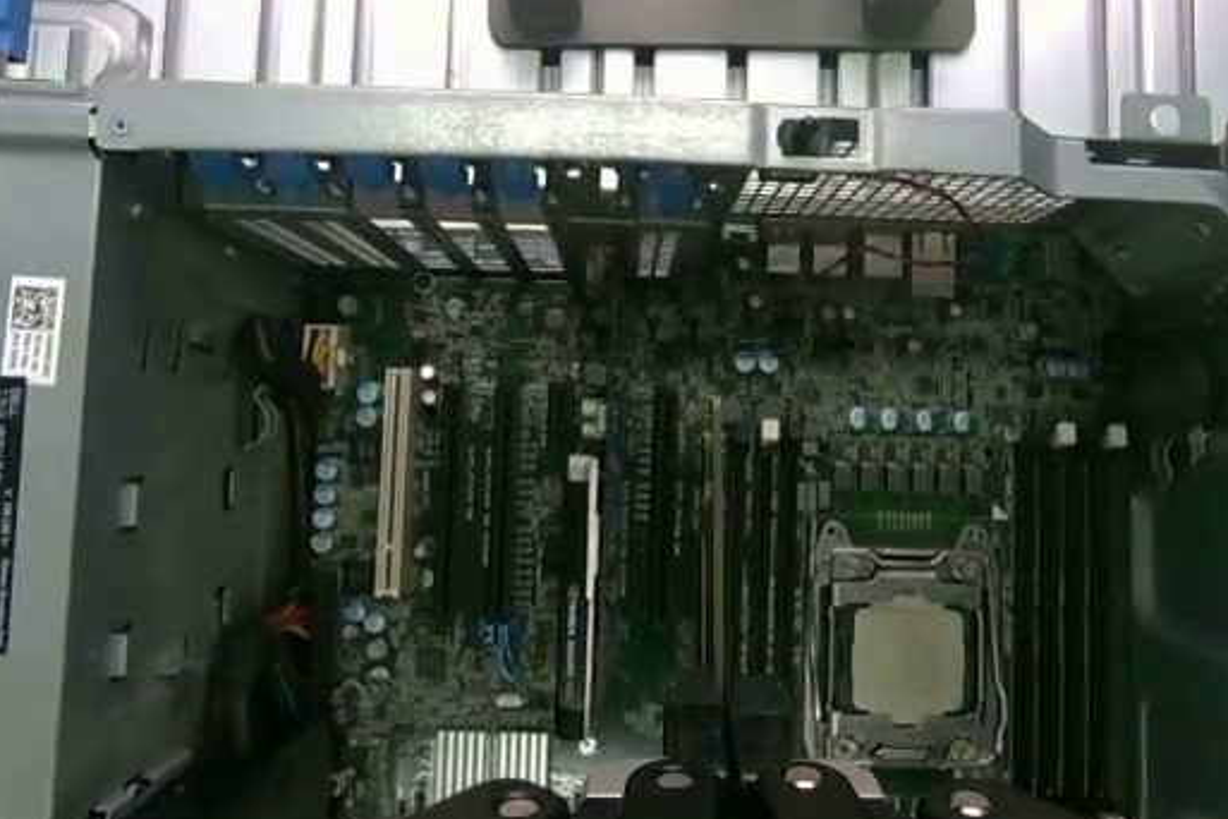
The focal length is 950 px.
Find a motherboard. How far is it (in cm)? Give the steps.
Location: (740, 420)
Edges: (317, 558), (1013, 495)
Span in the image = √((1013 - 317)² + (558 - 495)²) = 699 px
True span ≈ 27.2 cm
Distance = focal length · true span / span in the image = 950 · 27.2 / 699 = 37.0 cm
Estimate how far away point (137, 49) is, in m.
0.258
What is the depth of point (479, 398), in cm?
37.1
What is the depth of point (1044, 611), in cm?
37.0
